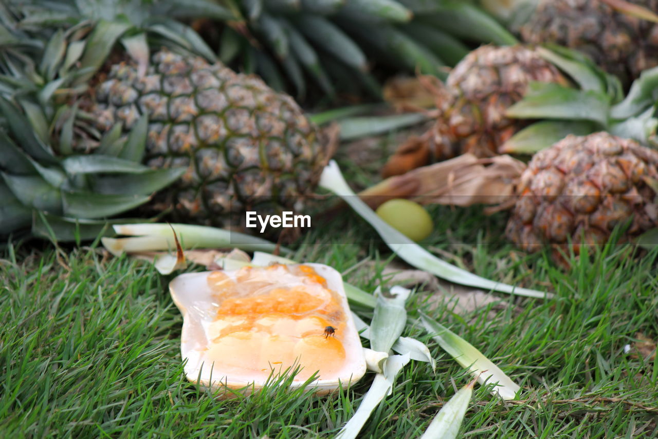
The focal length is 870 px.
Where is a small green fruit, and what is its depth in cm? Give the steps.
Position in the image: (406, 218)
Edges: (381, 205), (431, 231)
Size in pixels = sqrt((431 - 381)**2 + (231 - 205)**2) = 56 px
Physical size ~ 4.5 cm
Depth = focal length * physical size / size in pixels = 870 * 4.5 / 56 = 69.9 cm
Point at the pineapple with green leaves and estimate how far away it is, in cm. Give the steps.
Position in the image: (493, 102)
Edges: (382, 171), (580, 58)
Size in pixels = sqrt((580 - 382)**2 + (171 - 58)**2) = 228 px
Physical size ~ 19.6 cm
Depth = focal length * physical size / size in pixels = 870 * 19.6 / 228 = 74.8 cm
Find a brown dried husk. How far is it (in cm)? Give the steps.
Position in the image: (453, 182)
Edges: (359, 194), (519, 175)
Size in pixels = sqrt((519 - 359)**2 + (194 - 175)**2) = 161 px
Physical size ~ 13.3 cm
Depth = focal length * physical size / size in pixels = 870 * 13.3 / 161 = 71.9 cm
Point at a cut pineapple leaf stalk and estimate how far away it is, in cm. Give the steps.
Position in the image: (408, 245)
Edges: (320, 182), (549, 296)
Size in pixels = sqrt((549 - 320)**2 + (296 - 182)**2) = 256 px
Physical size ~ 19.4 cm
Depth = focal length * physical size / size in pixels = 870 * 19.4 / 256 = 65.9 cm
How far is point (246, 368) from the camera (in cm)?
51.7
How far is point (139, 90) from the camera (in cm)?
66.8
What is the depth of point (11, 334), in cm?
51.8
